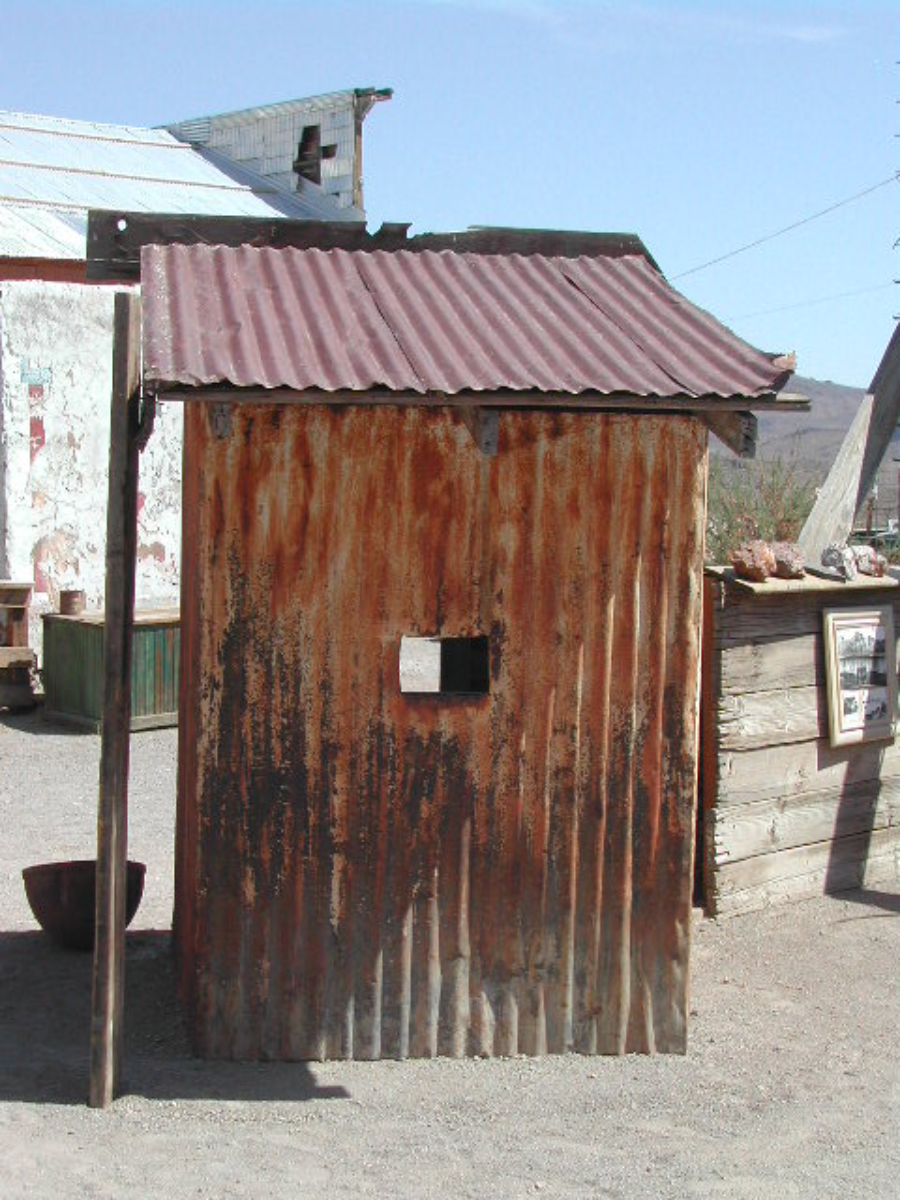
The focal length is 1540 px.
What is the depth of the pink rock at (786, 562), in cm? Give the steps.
Endpoints: (786, 541), (786, 579)
Real span ≈ 20.2 cm
Apparent span = 579 - 541 = 38 px
Depth = focal length × real span / apparent span = 1540 × 20.2 / 38 = 818.6 cm
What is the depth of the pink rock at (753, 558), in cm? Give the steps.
Endpoints: (731, 561), (775, 561)
Real span ≈ 23.1 cm
Apparent span = 775 - 731 = 44 px
Depth = focal length × real span / apparent span = 1540 × 23.1 / 44 = 808.5 cm
